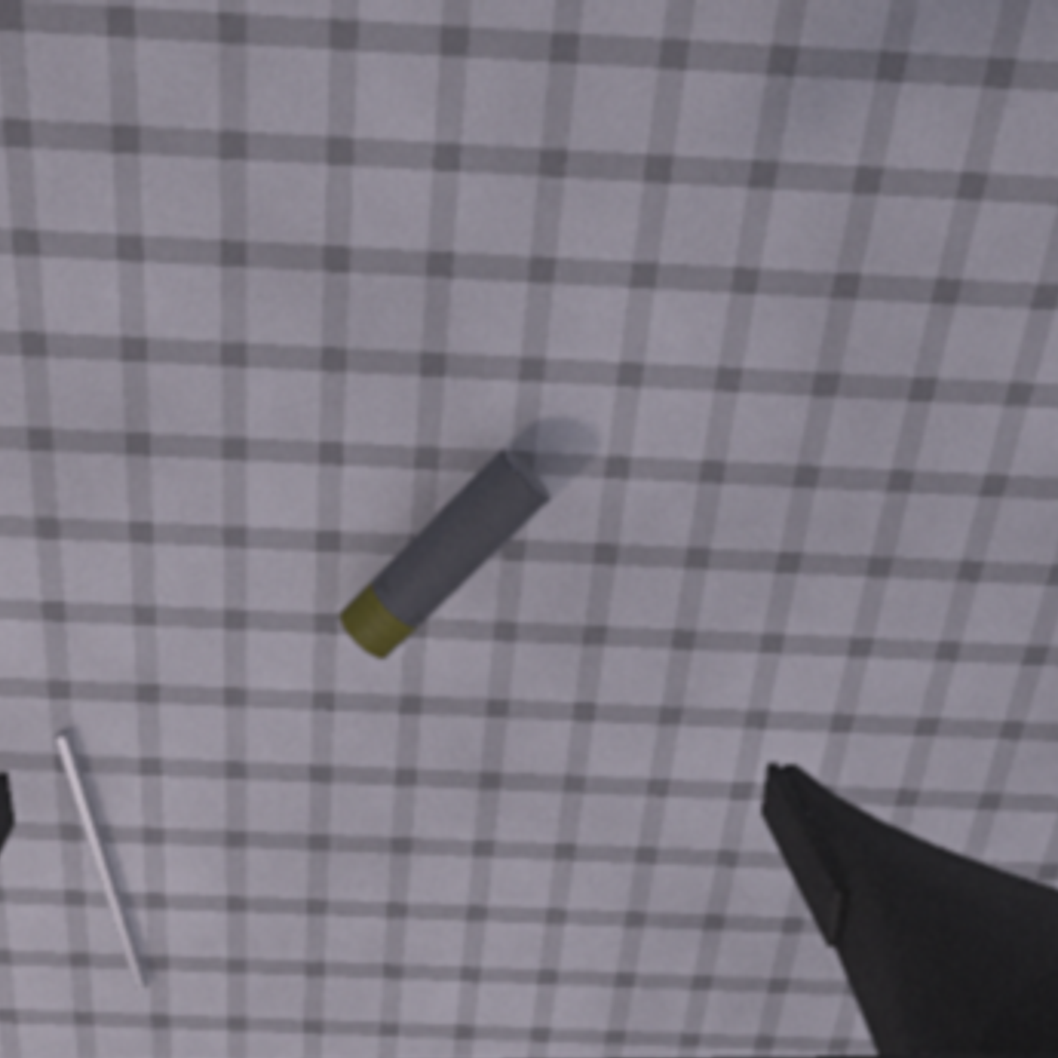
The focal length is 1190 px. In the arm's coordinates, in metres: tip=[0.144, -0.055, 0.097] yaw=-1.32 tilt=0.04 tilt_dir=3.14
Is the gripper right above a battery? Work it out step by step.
Battery: at (446, 553)
Going straight down, the gripper lands at: (391, 475)
Error right in the picture ≈ 0.011 m
Error up in the picture ≈ -0.011 m
Picture right, in the arm's axes = (cos(yaw), sin(yaw)) = (cos(-1.32), sin(-1.32)) = (0.248, -0.969)
Picture up, in the arm's axes = (-sin(yaw), cos(yaw)) = (0.969, 0.248)
Move = error right · picture right + error up · picture up = 0.011 · (0.248, -0.969) + (-0.011) · (0.969, 0.248) = (-0.008, -0.013) m
New position = tip + move = (0.144, -0.055) + (-0.008, -0.013) = (0.136, -0.068) m
Distance to move = √((-0.008)² + (-0.013)²) = 0.015 m
Lined up (within 0.02 m)? 0.015 < 0.02, so yes
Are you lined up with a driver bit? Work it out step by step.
Driver bit: at (102, 857)
Going straight down, the gripper lands at: (391, 475)
Error right in the picture ≈ -0.070 m
Error up in the picture ≈ -0.096 m
Picture right, in the arm's axes = (cos(yaw), sin(yaw)) = (cos(-1.32), sin(-1.32)) = (0.248, -0.969)
Picture up, in the arm's axes = (-sin(yaw), cos(yaw)) = (0.969, 0.248)
Move = error right · picture right + error up · picture up = -0.070 · (0.248, -0.969) + (-0.096) · (0.969, 0.248) = (-0.110, 0.044) m
New position = tip + move = (0.144, -0.055) + (-0.110, 0.044) = (0.034, -0.011) m
Distance to move = √((-0.110)² + 0.044²) = 0.118 m
Lined up (within 0.02 m)? 0.118 ≥ 0.02, so no
